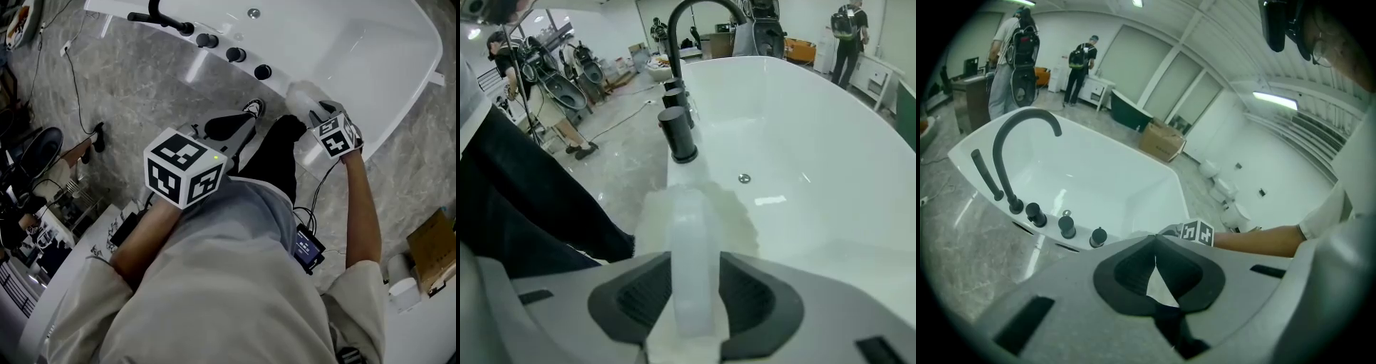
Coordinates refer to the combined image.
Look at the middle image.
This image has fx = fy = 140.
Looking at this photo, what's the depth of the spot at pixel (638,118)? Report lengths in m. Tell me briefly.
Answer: Depth: 1.75 meters.
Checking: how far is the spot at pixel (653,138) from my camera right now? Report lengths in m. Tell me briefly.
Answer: 1.38 meters.
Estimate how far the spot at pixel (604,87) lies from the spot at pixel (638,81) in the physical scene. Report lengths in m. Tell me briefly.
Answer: ~0.89 meters
